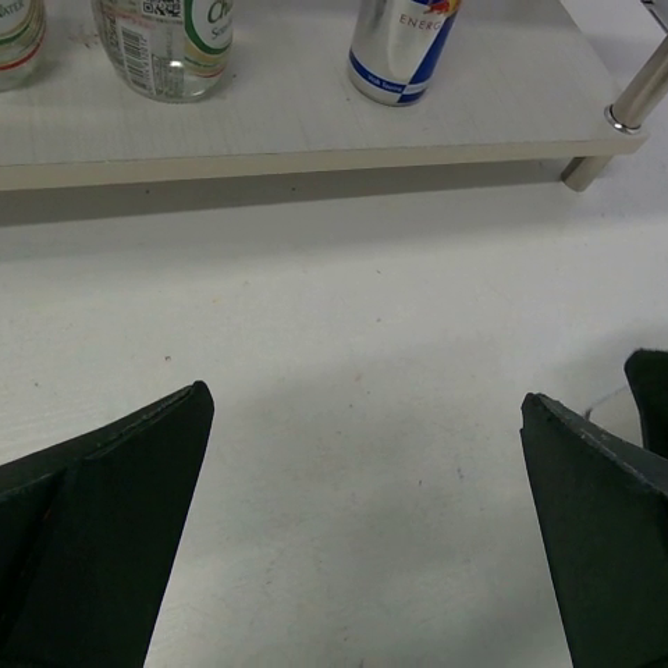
What's the lateral misalignment of the metal leg seen at (661, 66) relative to the jaws? Roughly is fine.

right 7 inches

The metal leg seen at (661, 66): how far in front of the fingers, along the direction the hand points? Roughly is fine.

roughly 11 inches

